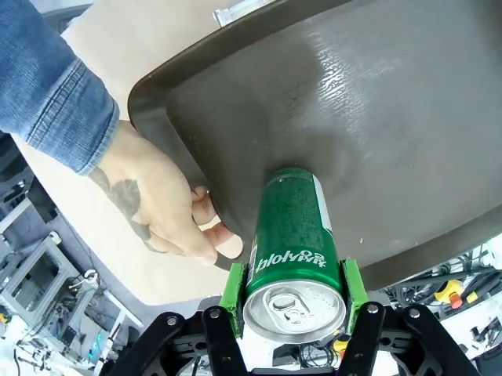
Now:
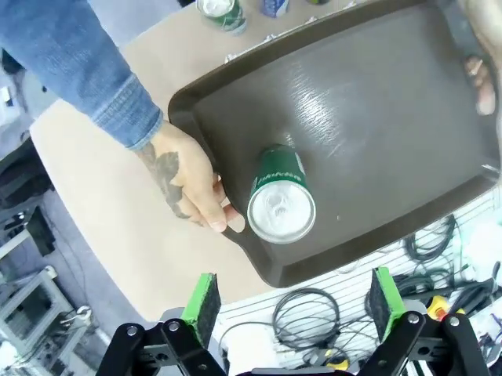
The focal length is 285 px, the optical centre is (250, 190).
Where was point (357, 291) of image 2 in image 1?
hidden
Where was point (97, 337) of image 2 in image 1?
[106, 298]
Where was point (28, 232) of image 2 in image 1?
[29, 200]
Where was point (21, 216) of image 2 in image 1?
[21, 185]
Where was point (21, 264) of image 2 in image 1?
[25, 232]
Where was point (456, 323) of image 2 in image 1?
on the gripper
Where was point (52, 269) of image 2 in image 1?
[56, 235]
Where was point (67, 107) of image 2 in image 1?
hidden
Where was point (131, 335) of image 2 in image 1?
on the gripper
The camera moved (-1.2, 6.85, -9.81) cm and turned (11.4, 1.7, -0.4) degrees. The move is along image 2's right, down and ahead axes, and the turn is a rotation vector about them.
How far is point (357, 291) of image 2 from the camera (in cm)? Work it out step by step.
Same point in image 1: hidden, so can't triangulate
Depth ≈ 78.2 cm
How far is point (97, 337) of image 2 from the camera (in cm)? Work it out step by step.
Same point in image 1: (106, 298)
Lens distortion: too large to triangulate
Depth ≈ 204.2 cm
